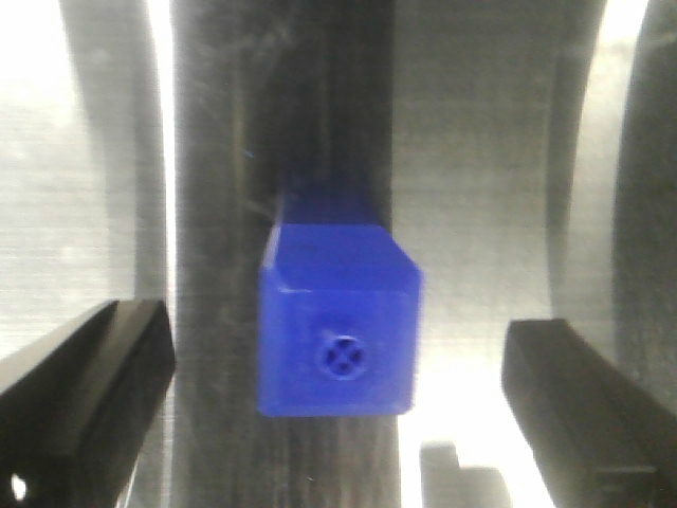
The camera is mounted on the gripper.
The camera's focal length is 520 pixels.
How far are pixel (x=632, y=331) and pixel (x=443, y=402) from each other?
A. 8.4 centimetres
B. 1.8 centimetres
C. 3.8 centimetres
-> A
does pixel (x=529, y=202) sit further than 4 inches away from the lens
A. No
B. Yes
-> B
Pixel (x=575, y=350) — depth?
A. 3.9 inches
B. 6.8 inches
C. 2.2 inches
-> A
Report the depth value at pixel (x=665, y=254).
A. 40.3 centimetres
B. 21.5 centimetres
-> B
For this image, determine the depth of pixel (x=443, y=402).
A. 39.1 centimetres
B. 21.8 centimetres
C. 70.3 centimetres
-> B
